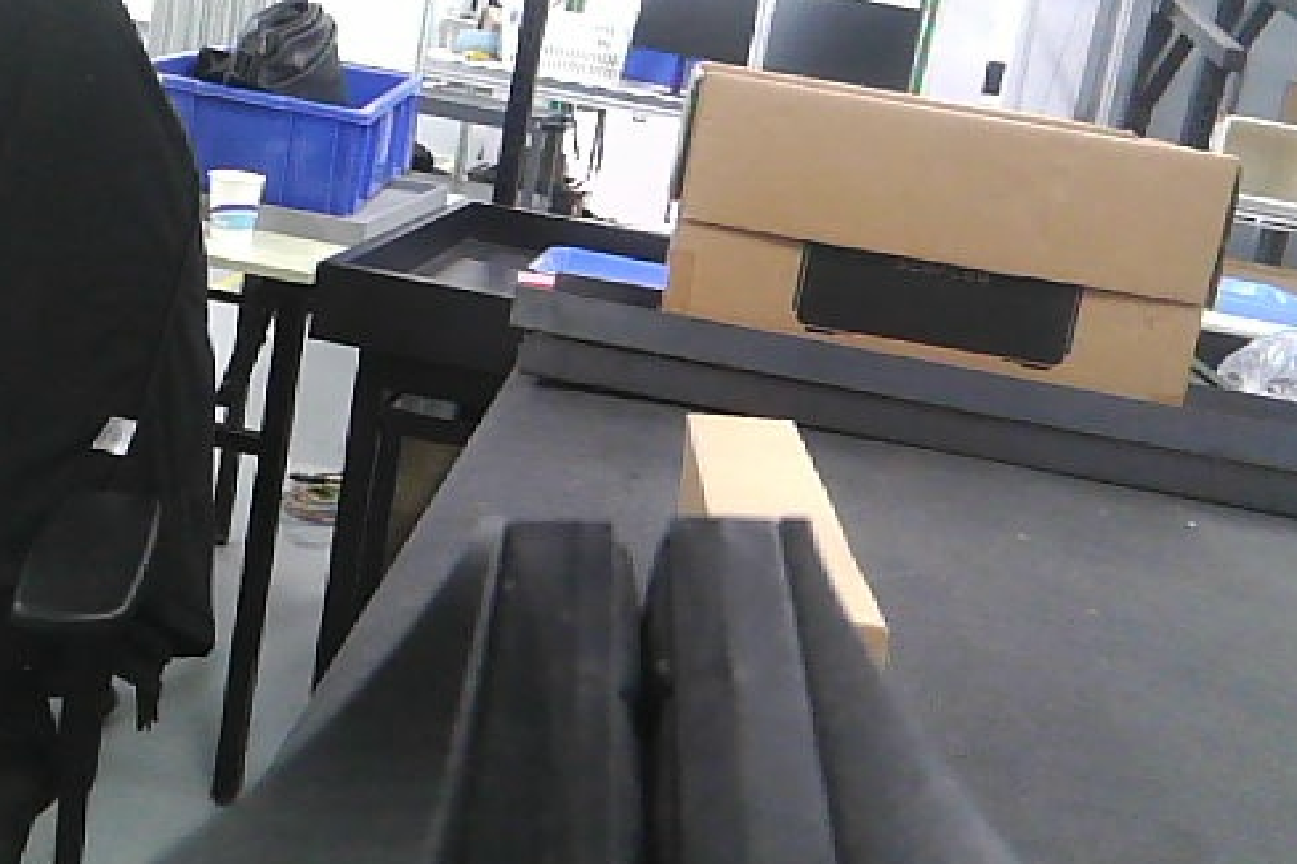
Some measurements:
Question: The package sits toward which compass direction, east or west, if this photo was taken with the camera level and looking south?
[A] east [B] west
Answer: B

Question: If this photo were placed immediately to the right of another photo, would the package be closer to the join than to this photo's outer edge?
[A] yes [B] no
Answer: B

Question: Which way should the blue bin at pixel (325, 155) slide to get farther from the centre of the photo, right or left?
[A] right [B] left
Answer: B

